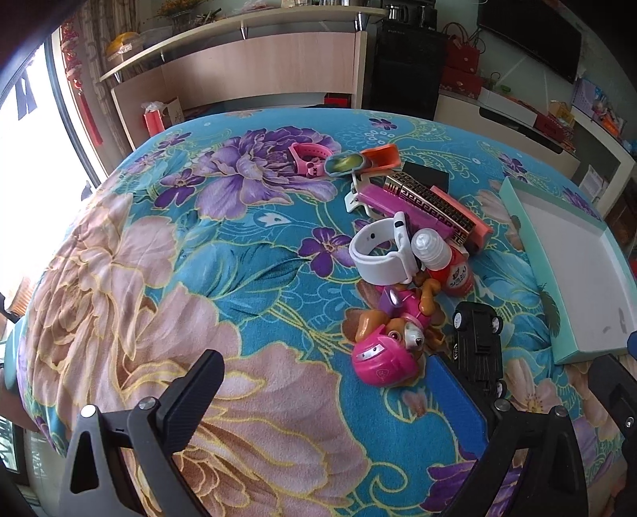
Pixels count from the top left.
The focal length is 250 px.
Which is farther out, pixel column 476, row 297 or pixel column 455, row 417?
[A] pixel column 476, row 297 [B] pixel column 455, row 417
A
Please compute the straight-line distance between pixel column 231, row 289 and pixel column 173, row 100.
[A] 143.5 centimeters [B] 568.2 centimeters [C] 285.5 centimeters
A
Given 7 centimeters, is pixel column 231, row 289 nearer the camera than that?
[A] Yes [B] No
B
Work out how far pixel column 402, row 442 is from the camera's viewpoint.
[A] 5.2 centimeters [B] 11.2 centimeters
B
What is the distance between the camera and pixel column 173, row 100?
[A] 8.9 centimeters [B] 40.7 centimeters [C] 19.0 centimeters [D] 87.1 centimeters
D
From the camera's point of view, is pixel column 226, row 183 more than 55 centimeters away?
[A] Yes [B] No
B
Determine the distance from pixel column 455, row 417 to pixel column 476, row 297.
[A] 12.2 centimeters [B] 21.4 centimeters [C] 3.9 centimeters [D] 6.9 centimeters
A
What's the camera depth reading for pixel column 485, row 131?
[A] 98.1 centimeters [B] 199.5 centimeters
A
